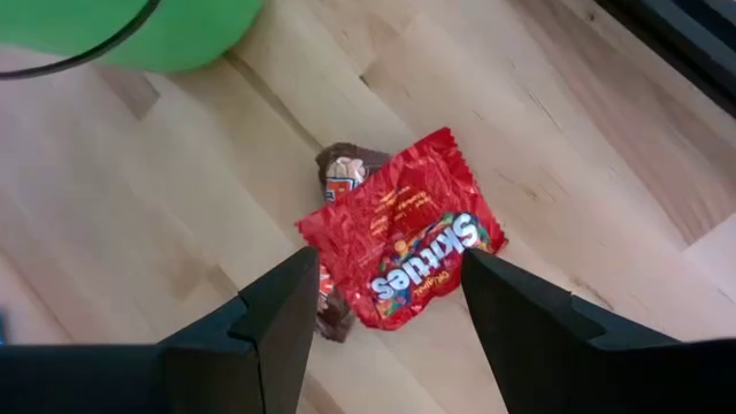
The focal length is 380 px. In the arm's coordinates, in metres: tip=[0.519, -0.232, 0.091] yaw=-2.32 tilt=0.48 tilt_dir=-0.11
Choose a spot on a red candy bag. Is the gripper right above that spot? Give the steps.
Red candy bag: at (392, 235)
Where the gripper would land: (432, 247)
Offset right in the picture ≈ -0.017 m
Offset up in the picture ≈ 0.006 m
Picture right, in the arm's axes = (cos(yaw), sin(yaw)) = (cos(-2.32), sin(-2.32)) = (-0.681, -0.732)
Picture up, in the arm's axes = (-sin(yaw), cos(yaw)) = (0.732, -0.681)
Move = offset right · picture right + offset up · picture up = -0.017 · (-0.681, -0.732) + 0.006 · (0.732, -0.681) = (0.016, 0.008) m
Target = tip + move = (0.519, -0.232) + (0.016, 0.008) = (0.535, -0.224) m
Distance to move = √(0.016² + 0.008²) = 0.018 m
Lined up (within 0.02 m)? 0.018 < 0.02, so yes
